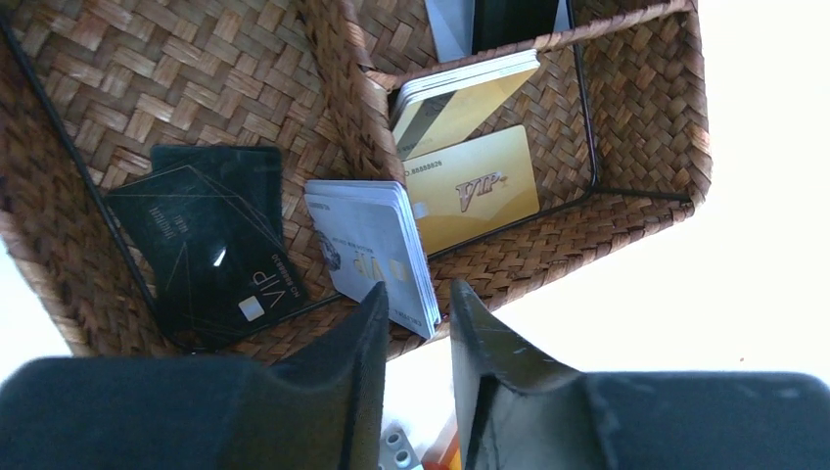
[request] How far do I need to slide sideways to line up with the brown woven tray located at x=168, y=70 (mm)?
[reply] 112 millimetres to the left.
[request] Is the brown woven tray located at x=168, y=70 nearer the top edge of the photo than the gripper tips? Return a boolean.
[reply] True.
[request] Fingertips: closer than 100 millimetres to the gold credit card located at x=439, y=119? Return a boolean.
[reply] True
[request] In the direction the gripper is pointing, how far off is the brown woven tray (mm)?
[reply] 92 millimetres.
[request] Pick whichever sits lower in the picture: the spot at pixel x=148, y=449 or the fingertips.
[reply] The spot at pixel x=148, y=449.
